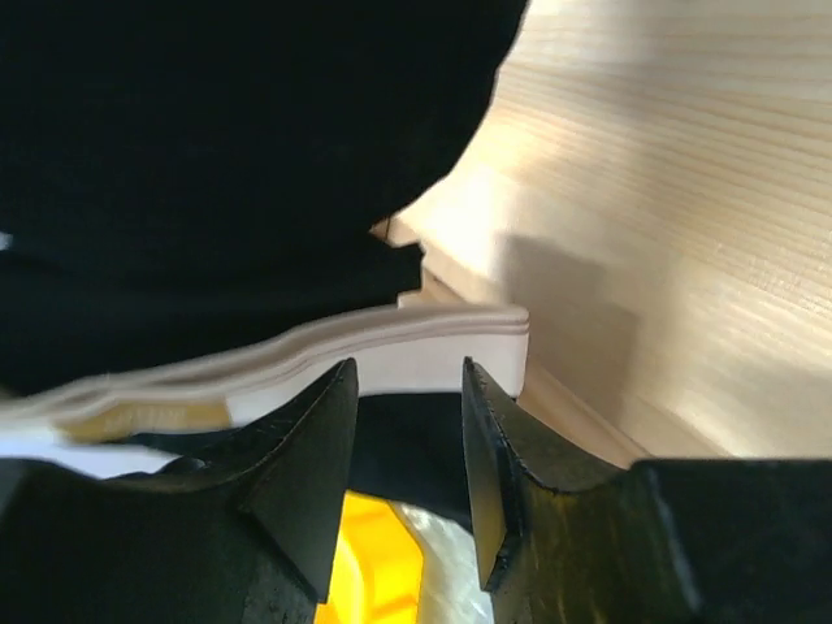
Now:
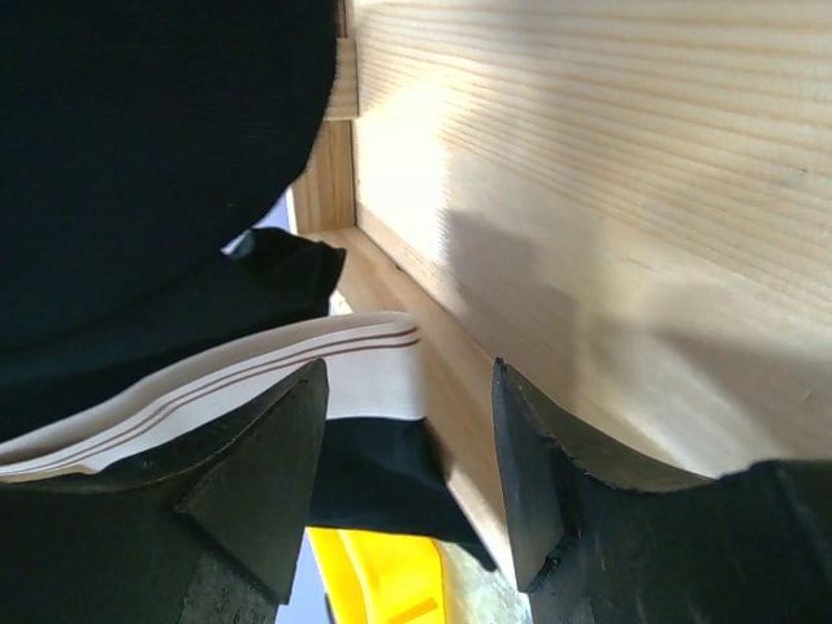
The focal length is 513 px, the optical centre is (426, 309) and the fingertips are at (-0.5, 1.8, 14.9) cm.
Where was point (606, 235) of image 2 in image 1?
[679, 269]
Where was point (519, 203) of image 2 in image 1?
[593, 235]
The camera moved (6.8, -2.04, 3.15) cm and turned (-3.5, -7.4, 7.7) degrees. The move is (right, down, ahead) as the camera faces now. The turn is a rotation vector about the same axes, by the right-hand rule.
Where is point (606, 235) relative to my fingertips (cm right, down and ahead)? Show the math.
In image 1: (679, 269)
Lens distortion: small
With the camera's turn undone = (679, 269) rotated by (3.5, 7.4, -7.7) degrees = (759, 192)
Shift in x = 759 − 606 = 153 px
Pixels from centre = 759 − 426 = 333 px
Depth = (focal length × move right − pixels from centre × move ahead) / shift = (513 × 6.8 − 333 × 3.15) / 153 = (3488.4 − 1048.95) / 153 = 2439.45 / 153 = 15.9 cm
Right of the camera = (x − centre x) × depth / focal length = (606 − 426) × 15.9 / 513 = 5.6 cm
Down from the camera = (y − centre y) × depth / focal length = (235 − 309) × 15.9 / 513 = -2.3 cm
Offset = (right, down, depth) − fingertips = (5.6, -2.3, 15.9) − (-0.5, 1.8, 14.9) = (6.1, -4.1, 1.0) cm
Between the fingers? no
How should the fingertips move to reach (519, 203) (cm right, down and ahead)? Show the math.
In image 1: (593, 235)
Lens distortion: small
With the camera's turn undone = (593, 235) rotated by (3.5, 7.4, -7.7) degrees = (658, 170)
Shift in x = 658 − 519 = 139 px
Pixels from centre = 658 − 426 = 232 px
Depth = (focal length × move right − pixels from centre × move ahead) / shift = (513 × 6.8 − 232 × 3.15) / 139 = (3488.4 − 730.8) / 139 = 2757.6 / 139 = 19.8 cm
Right of the camera = (x − centre x) × depth / focal length = (519 − 426) × 19.8 / 513 = 3.6 cm
Down from the camera = (y − centre y) × depth / focal length = (203 − 309) × 19.8 / 513 = -4.1 cm
Offset = (right, down, depth) − fingertips = (3.6, -4.1, 19.8) − (-0.5, 1.8, 14.9) = (4.1, -5.9, 4.9) cm
Between the fingers? no
